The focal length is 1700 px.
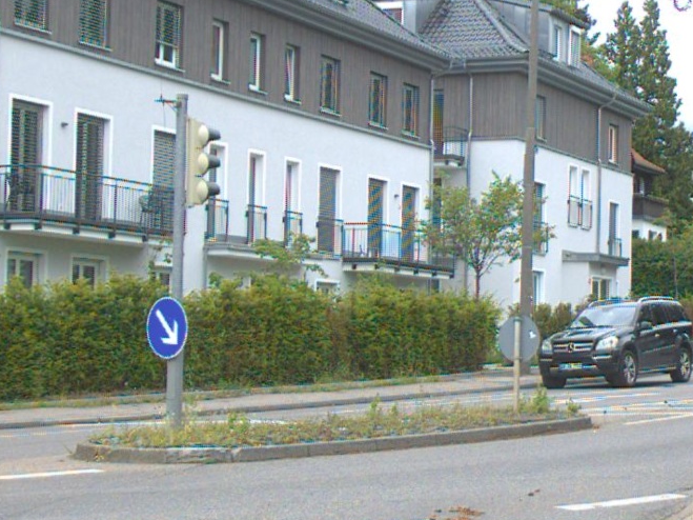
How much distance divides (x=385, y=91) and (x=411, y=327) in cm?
1543

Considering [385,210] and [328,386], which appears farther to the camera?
[385,210]

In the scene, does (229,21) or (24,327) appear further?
(229,21)

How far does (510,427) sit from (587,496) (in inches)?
238

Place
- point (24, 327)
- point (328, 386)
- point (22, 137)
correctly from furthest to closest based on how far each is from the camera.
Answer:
point (22, 137), point (328, 386), point (24, 327)

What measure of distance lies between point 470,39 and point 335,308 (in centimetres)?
2286

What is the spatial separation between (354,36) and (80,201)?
12.9 metres

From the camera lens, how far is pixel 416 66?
53436 mm

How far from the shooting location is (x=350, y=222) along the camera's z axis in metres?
49.5

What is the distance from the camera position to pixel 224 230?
44.0m

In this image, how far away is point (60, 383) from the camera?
3014 cm

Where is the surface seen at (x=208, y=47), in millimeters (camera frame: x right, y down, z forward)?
(-3404, -5033, 43357)

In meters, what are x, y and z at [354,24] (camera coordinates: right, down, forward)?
(0.26, -6.34, 48.61)

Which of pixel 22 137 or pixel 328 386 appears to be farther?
pixel 22 137

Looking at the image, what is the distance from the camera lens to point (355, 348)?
36.2 meters

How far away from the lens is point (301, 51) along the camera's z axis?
47297 millimetres

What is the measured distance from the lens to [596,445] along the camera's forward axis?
19262 mm

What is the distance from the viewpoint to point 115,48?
131ft

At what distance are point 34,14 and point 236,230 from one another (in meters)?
8.67

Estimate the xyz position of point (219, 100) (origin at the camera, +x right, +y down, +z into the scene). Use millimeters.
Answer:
(-3162, -3832, 43687)

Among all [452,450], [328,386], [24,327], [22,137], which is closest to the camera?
[452,450]

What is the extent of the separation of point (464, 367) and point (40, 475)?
80.5ft

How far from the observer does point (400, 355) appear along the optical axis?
3721cm
